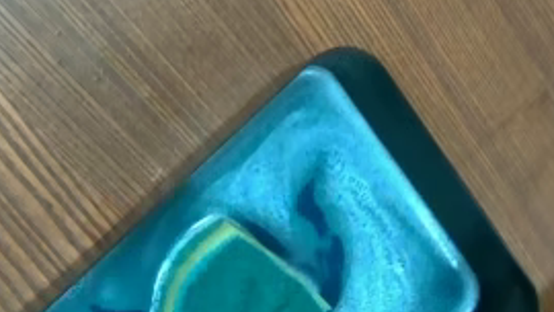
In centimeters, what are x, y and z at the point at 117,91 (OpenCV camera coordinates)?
(-7.1, -2.9, 29.0)

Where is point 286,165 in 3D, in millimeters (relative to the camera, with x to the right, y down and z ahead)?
(3, 5, 321)

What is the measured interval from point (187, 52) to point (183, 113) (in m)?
0.03

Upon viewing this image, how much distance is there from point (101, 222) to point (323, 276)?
113 mm

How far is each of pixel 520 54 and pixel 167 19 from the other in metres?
0.19

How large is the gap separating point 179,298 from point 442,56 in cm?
18.1

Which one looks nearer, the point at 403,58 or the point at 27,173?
the point at 27,173

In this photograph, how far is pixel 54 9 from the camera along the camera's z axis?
0.905ft

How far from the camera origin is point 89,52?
0.929 ft

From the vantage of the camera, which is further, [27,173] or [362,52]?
[362,52]

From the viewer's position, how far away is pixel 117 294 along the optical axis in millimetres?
296

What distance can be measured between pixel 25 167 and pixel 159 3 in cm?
9.3

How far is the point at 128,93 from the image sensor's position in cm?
29.2

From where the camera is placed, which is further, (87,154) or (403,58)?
(403,58)

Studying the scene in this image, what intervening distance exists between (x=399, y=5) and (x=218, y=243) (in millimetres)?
148

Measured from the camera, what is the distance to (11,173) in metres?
0.28

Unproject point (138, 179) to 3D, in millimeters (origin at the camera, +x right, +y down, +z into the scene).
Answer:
(-63, 11, 298)

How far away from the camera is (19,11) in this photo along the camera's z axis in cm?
27.1

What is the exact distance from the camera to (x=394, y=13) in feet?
1.11

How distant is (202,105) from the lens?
0.31 meters

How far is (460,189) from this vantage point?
1.185ft
